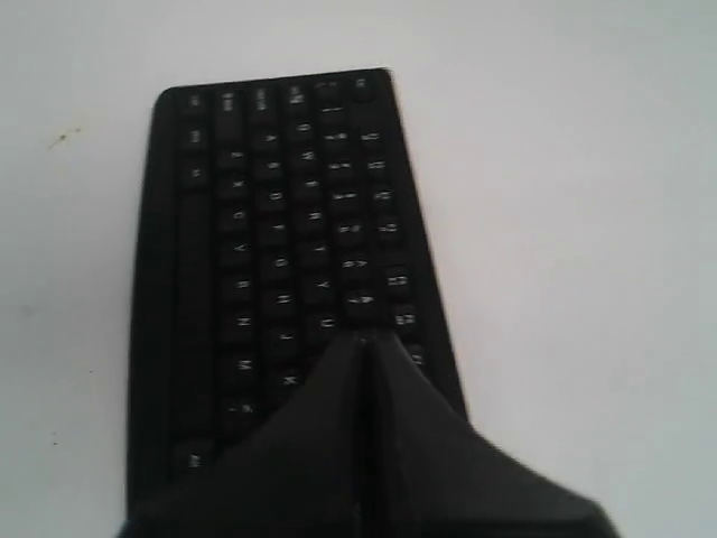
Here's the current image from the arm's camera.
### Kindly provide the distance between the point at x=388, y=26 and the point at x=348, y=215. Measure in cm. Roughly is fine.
About 15 centimeters.

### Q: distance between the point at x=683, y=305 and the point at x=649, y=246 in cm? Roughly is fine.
About 3 centimeters.

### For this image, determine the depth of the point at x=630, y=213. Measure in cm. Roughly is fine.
About 29 centimeters.

